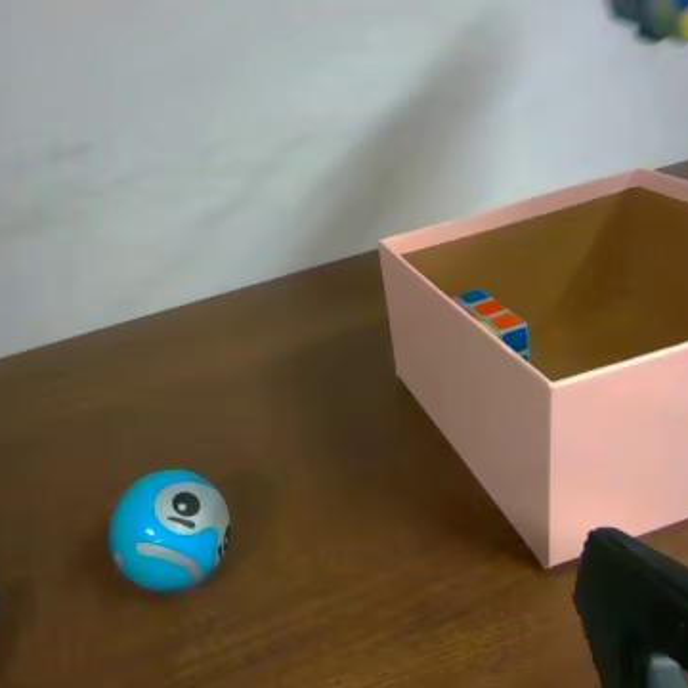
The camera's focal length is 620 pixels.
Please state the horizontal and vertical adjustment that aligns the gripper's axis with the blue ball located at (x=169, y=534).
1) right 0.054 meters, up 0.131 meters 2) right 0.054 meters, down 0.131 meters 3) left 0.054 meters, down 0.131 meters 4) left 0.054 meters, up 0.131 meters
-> 3
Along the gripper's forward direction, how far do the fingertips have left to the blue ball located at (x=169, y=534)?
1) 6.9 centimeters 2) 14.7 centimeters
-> 2
